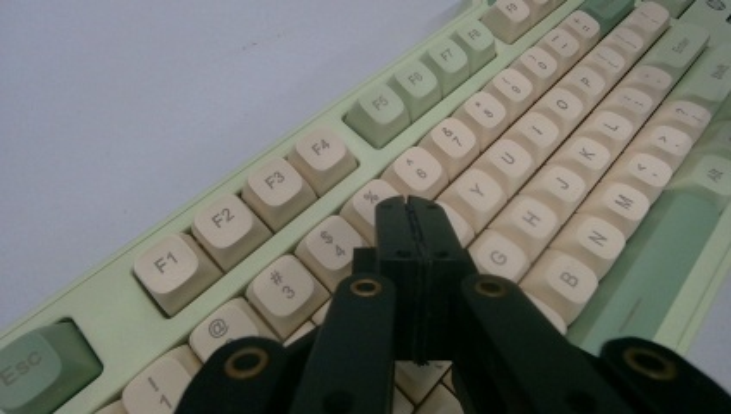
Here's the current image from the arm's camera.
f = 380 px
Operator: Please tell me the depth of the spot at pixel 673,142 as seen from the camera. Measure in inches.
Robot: 5.5 inches.
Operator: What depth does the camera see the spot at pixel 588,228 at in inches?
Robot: 4.7 inches.
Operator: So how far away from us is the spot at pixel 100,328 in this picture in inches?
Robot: 4.0 inches.
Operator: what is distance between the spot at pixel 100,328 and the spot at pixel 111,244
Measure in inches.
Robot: 2.2 inches.
